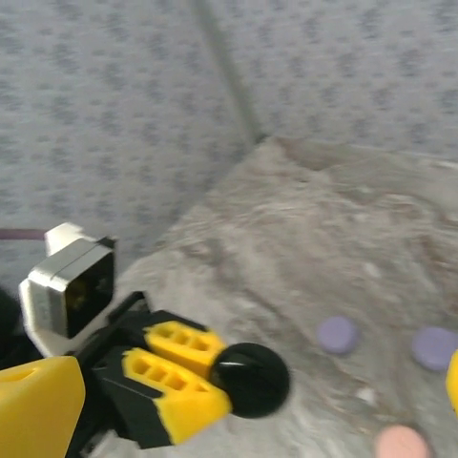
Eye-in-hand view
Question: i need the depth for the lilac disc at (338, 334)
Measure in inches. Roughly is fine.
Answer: 18in.

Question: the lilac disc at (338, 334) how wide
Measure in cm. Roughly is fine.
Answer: 5cm wide.

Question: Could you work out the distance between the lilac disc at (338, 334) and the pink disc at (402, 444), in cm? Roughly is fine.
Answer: They're about 14cm apart.

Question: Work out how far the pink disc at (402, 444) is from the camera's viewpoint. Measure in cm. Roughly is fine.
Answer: Around 36cm.

